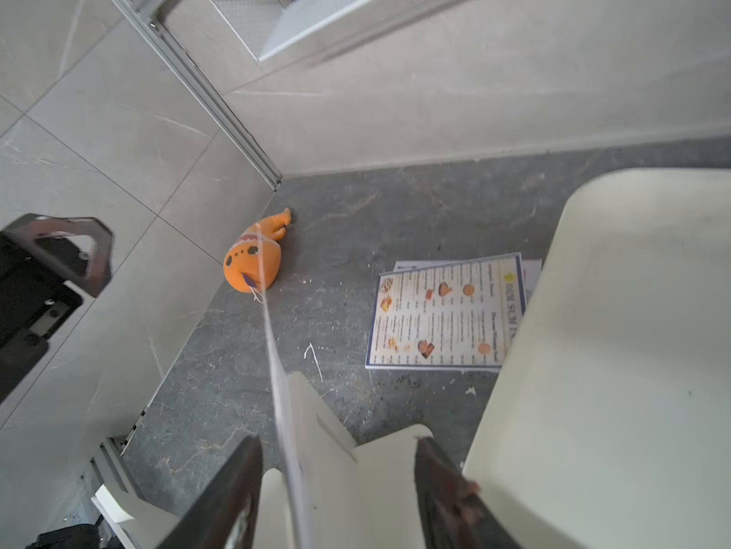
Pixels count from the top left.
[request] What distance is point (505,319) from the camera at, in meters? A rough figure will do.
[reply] The camera sees point (505,319) at a depth of 0.39 meters.
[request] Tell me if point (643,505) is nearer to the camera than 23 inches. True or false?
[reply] True
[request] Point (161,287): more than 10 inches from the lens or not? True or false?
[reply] True
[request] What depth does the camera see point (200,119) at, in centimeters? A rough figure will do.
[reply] From the viewpoint of this photo, point (200,119) is 72 centimeters away.
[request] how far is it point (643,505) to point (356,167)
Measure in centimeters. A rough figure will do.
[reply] Point (643,505) and point (356,167) are 65 centimeters apart.
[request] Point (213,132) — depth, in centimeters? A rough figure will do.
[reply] The z-distance from the camera to point (213,132) is 75 centimeters.
